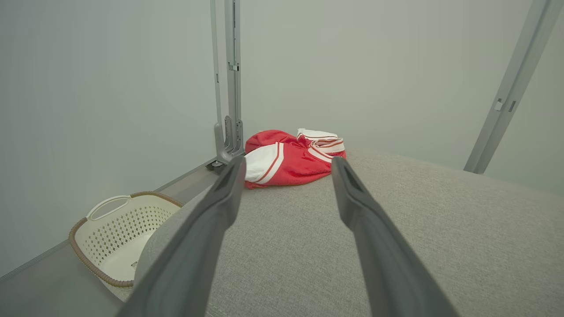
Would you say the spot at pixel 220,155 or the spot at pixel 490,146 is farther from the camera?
The spot at pixel 220,155

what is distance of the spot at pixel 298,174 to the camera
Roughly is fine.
Approx. 39 cm

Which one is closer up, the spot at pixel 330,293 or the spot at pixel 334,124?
The spot at pixel 330,293

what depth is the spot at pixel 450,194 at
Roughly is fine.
Approx. 38 cm

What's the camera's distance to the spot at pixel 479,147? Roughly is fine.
Approx. 71 cm

